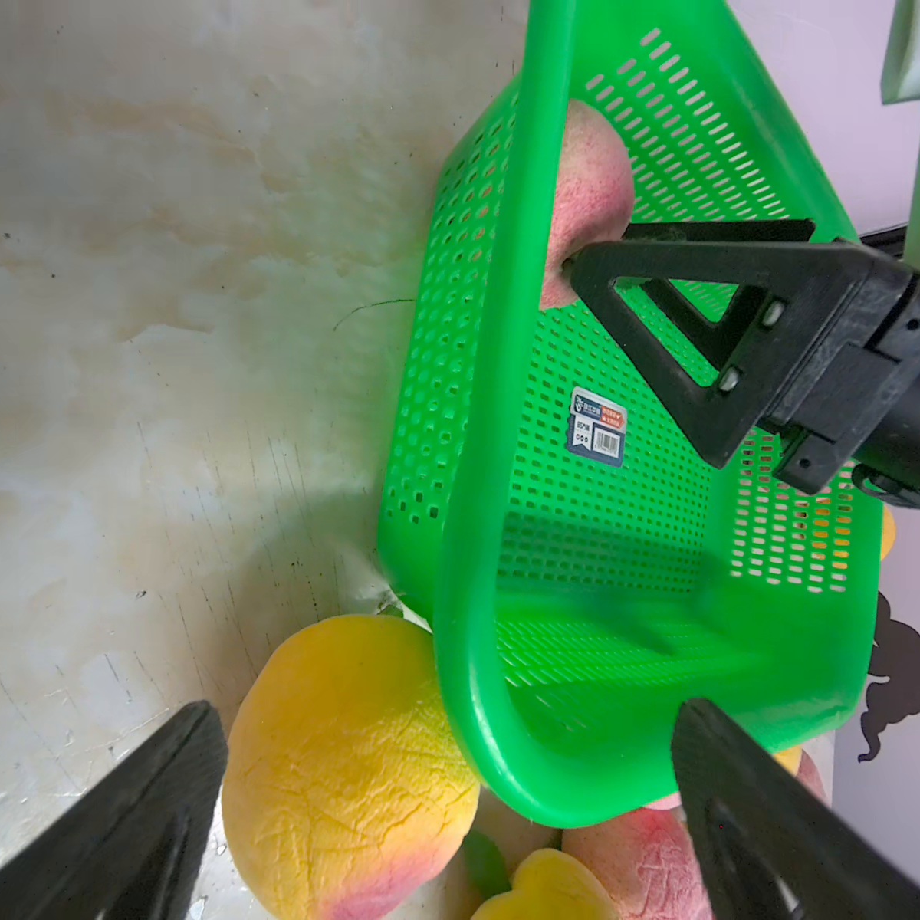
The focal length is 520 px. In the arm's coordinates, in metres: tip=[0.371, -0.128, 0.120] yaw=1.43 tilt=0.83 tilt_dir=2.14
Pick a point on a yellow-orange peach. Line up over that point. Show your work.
Yellow-orange peach: at (346, 764)
Where the gripper would land: (244, 609)
Gap right in the picture: about 0.004 m
Gap up in the picture: about -0.024 m
Picture right, in the arm's axes = (cos(yaw), sin(yaw)) = (cos(1.43), sin(1.43)) = (0.140, 0.990)
Picture up, in the arm's axes = (-sin(yaw), cos(yaw)) = (-0.990, 0.140)
Move = gap right * picture right + gap up * picture up = 0.004 * (0.140, 0.990) + (-0.024) * (-0.990, 0.140) = (0.024, 0.001) m
New position = tip + move = (0.371, -0.128) + (0.024, 0.001) = (0.395, -0.127) m
Distance to move = sqrt(0.024^2 + 0.001^2) = 0.024 m
Lined up before moving (within 0.02 m)? 0.024 >= 0.02, so no
